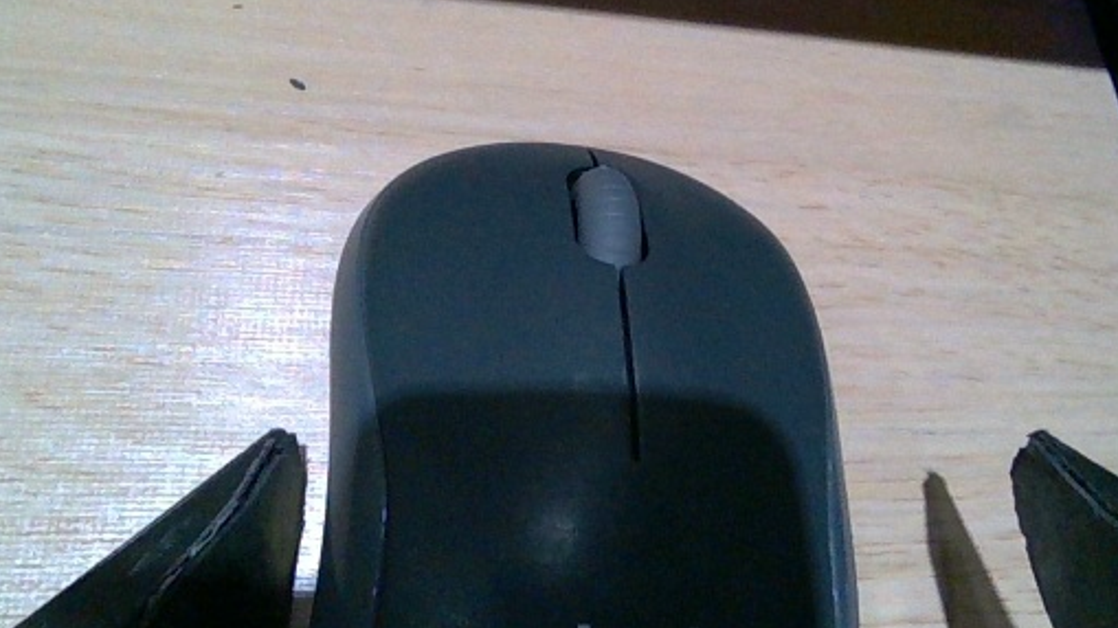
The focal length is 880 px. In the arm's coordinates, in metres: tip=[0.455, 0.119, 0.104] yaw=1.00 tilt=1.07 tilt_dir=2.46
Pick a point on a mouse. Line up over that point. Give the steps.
Mouse: pixel (589, 569)
Where the gripper would land: (647, 467)
Error right in the picture ~ -0.010 m
Error up in the picture ~ -0.015 m
Picture right, in the arm's axes = (cos(yaw), sin(yaw)) = (cos(1.00), sin(1.00)) = (0.540, 0.841)
Picture up, in the arm's axes = (-sin(yaw), cos(yaw)) = (-0.841, 0.540)
Move = error right * picture right + error up * picture up = -0.010 * (0.540, 0.841) + (-0.015) * (-0.841, 0.540) = (0.007, -0.017) m
Goal = tip + move = (0.455, 0.119) + (0.007, -0.017) = (0.462, 0.102) m
Distance to move = sqrt(0.007**2 + (-0.017)**2) = 0.018 m
Lined up before the move (within 0.02 m)? 0.018 < 0.02, so yes
